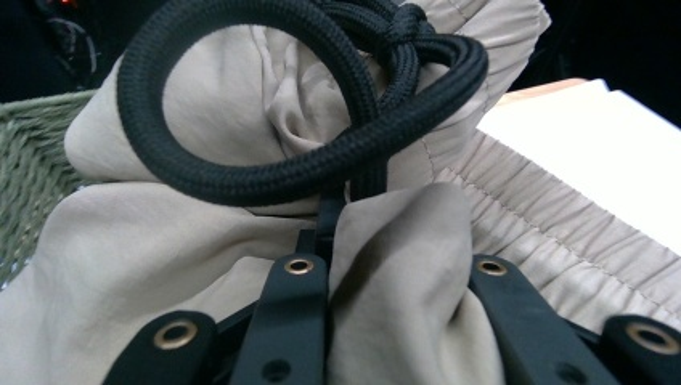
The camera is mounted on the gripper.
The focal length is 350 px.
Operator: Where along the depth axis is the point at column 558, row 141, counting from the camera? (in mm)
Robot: 433 millimetres
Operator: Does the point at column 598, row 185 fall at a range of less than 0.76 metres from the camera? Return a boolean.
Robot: true
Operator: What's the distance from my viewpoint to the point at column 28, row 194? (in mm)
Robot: 260 millimetres
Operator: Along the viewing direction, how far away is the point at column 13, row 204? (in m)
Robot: 0.248 metres
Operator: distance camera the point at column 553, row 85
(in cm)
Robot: 51.1 centimetres
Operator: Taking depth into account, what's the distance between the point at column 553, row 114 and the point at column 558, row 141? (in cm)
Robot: 5.5 centimetres
